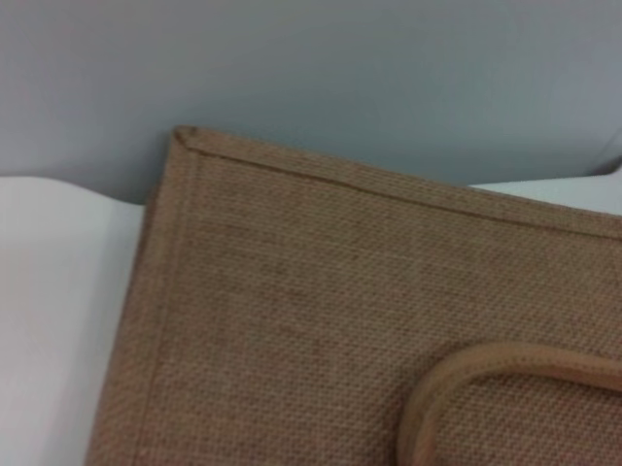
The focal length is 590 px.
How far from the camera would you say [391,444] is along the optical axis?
23.2cm

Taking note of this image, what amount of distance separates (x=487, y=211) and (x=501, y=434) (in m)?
0.11

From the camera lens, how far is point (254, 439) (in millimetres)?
221

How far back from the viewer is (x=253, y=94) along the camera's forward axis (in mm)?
272

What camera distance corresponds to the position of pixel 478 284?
0.906 feet

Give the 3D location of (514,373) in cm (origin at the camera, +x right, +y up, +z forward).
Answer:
(9.1, -6.0, 25.8)

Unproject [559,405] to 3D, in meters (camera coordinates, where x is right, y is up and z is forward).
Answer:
(0.110, -0.074, 0.259)

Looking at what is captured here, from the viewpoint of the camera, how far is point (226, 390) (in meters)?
0.23

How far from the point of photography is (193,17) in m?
0.24

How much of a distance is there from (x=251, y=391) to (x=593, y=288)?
0.18m

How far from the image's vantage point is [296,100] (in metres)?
0.28

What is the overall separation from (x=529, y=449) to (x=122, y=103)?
227 millimetres

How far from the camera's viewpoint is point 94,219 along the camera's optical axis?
0.28 m

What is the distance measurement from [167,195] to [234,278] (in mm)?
49

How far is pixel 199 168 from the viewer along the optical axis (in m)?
0.27

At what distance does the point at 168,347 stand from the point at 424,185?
0.15m

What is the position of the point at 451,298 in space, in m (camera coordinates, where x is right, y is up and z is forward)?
(0.067, -0.029, 0.269)

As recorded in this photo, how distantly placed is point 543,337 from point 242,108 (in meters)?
0.17
